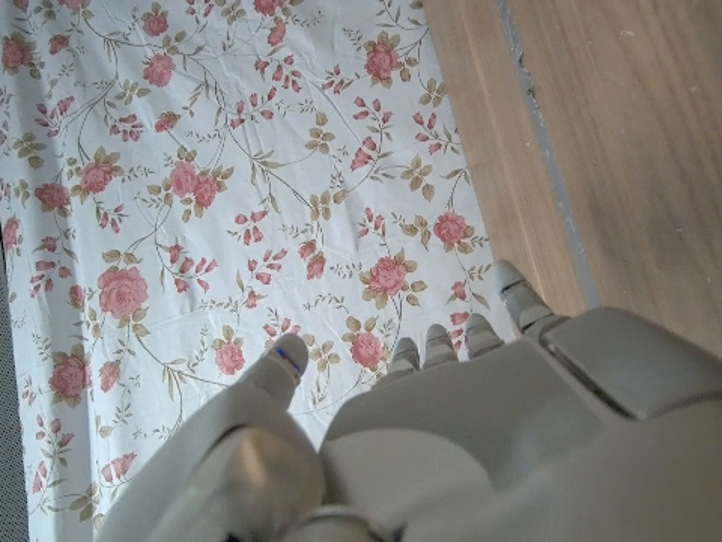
Does the gap between the lens and the point at (379, 36) exceed 37 inches?
A. No B. Yes
Answer: A
How far do you reckon the point at (190, 402) is from the point at (38, 26)?
A. 47.5 inches B. 76.0 inches C. 29.7 inches D. 18.6 inches
Answer: C
What's the depth to the point at (190, 402)?
A. 31.6 inches B. 21.9 inches
Answer: B
